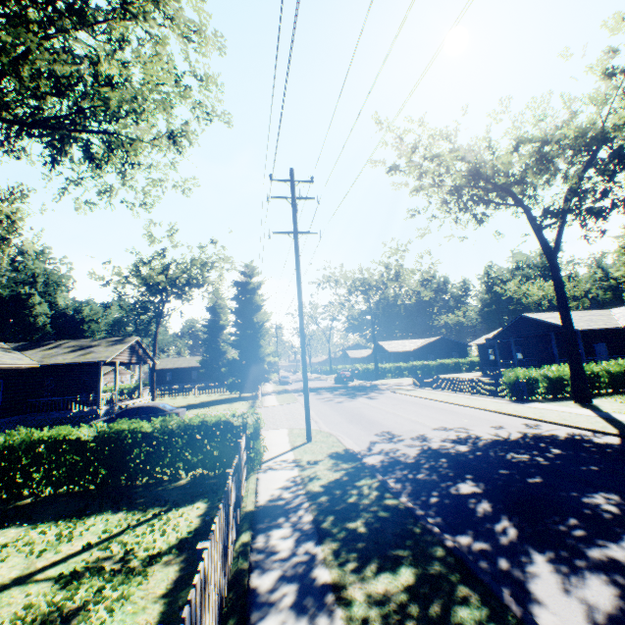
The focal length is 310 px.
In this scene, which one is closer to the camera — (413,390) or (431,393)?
(431,393)

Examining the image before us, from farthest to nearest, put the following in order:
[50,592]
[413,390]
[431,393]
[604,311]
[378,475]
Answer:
1. [604,311]
2. [413,390]
3. [431,393]
4. [378,475]
5. [50,592]

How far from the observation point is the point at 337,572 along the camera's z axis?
4.58 metres

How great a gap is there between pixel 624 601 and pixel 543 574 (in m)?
0.82

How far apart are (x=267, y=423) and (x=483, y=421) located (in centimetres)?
1098

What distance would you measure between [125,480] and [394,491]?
23.6 feet

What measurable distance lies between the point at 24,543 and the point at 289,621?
241 inches

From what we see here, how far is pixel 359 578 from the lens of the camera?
4424 millimetres

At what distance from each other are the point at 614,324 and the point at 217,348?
5714 cm

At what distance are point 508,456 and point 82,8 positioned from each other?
1877 cm

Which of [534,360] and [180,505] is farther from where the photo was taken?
[534,360]

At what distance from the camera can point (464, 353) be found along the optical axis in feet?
197

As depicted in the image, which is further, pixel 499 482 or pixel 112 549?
pixel 499 482

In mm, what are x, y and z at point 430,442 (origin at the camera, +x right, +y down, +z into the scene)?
(4347, 4786, 11592)

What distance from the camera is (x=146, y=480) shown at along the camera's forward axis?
8.87 m

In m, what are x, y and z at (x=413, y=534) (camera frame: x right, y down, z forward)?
(1.75, 3.84, 5.44)

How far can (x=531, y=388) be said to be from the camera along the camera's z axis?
63.6ft

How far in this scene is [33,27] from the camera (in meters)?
10.9

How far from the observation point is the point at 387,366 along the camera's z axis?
5197 cm

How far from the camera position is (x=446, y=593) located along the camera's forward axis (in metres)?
4.04

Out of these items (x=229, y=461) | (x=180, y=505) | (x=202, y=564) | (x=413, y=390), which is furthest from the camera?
(x=413, y=390)

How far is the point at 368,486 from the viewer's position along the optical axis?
7.66 metres

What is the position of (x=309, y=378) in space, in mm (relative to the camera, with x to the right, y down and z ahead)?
(-694, 15386, 73345)
